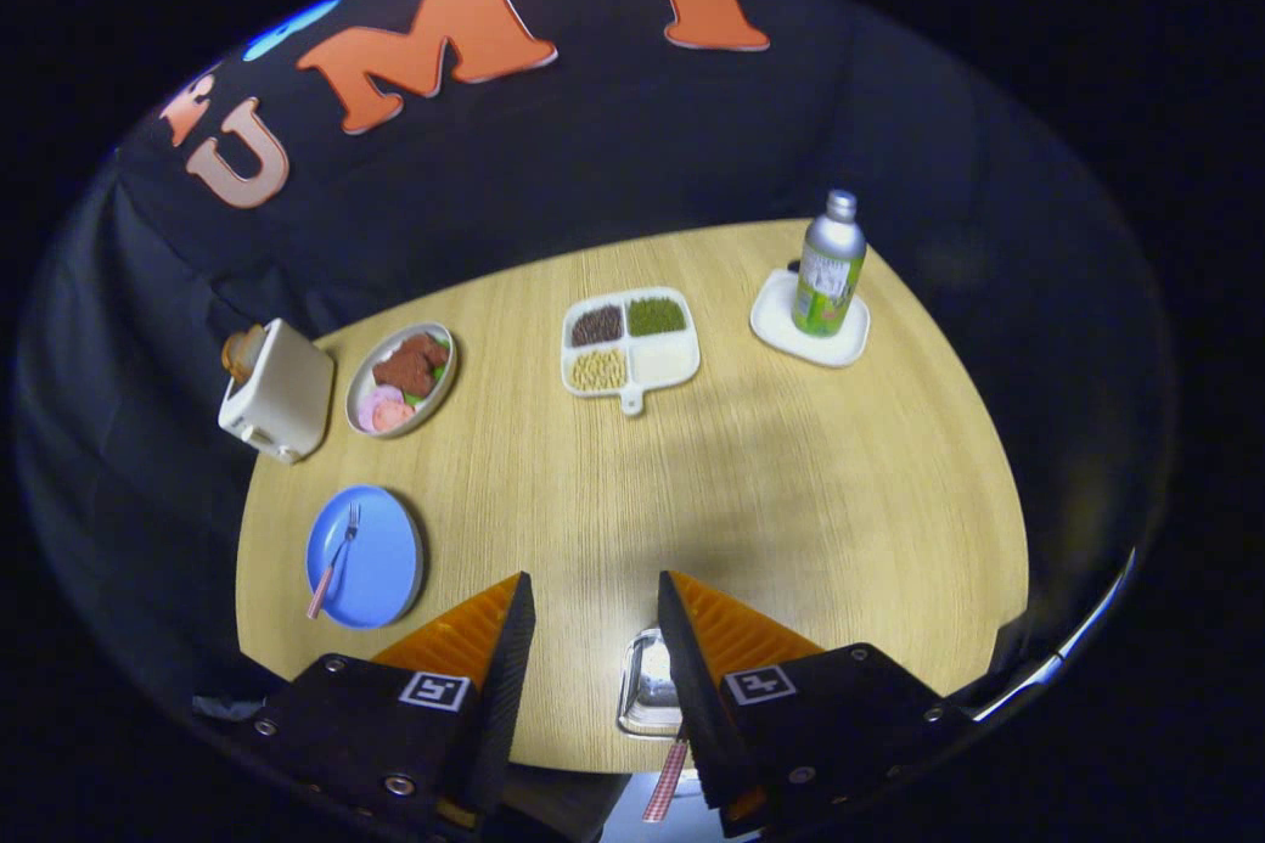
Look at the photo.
1. If you ran np.flipud on the photo, which side would the blue plate at (372, 589) appear on, right or left?
(A) left (B) right
(A)
2. If this image were split down the middle into two tiles, which tile would hold the blue plate at (372, 589), left or right?
(A) right (B) left
(B)
